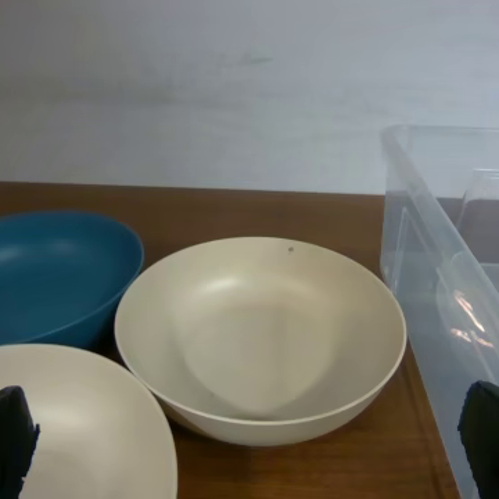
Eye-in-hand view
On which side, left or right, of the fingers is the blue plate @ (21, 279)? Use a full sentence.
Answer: To reach the blue plate @ (21, 279), the hand has to go left.
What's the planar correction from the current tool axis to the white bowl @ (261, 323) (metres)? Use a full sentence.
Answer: The sideways and vertical offset from the gripper's axis to the white bowl @ (261, 323) is 0.007 metres to the right and 0.147 metres down.
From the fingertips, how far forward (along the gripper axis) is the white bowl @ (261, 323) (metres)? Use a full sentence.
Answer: Along the tool axis, the white bowl @ (261, 323) sits beyond the tool tip by 0.239 metres.
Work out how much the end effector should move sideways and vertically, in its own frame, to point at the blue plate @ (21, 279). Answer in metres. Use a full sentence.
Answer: The sideways and vertical offset from the gripper's axis to the blue plate @ (21, 279) is 0.220 metres to the left and 0.140 metres down.
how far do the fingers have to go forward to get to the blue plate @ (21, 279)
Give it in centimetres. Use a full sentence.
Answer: To be level with the blue plate @ (21, 279), the gripper must still advance 29.9 centimetres.
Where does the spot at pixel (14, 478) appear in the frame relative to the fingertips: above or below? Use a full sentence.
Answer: The spot at pixel (14, 478) appears below the fingertips in the frame.
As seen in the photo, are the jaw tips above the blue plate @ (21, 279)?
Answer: No.
